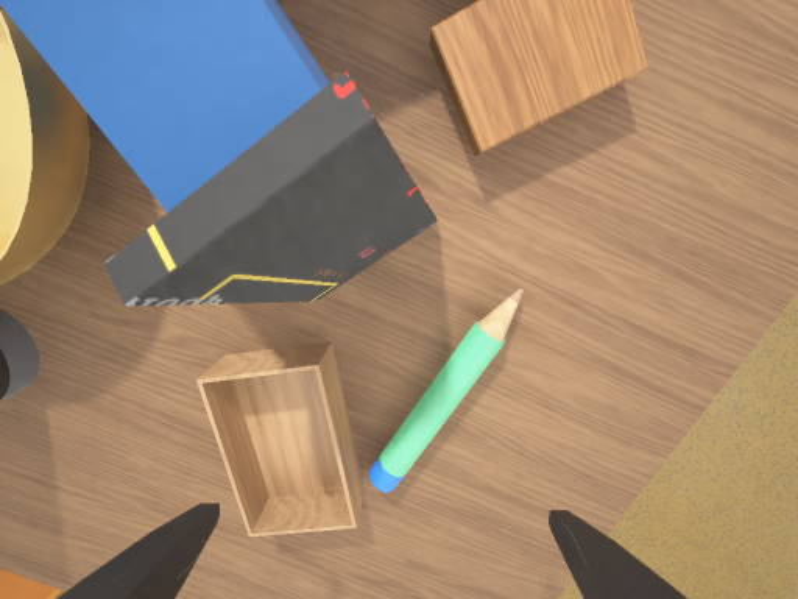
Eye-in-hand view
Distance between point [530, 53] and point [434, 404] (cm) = 14.6
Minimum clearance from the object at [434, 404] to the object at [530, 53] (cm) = 5.9
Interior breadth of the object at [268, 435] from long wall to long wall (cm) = 5.2
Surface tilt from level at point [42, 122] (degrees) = 89
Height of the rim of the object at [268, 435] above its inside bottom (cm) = 2.4
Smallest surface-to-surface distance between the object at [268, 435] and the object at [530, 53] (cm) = 10.8
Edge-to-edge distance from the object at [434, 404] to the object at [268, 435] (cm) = 0.7
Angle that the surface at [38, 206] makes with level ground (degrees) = 89
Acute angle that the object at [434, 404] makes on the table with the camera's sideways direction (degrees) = 59
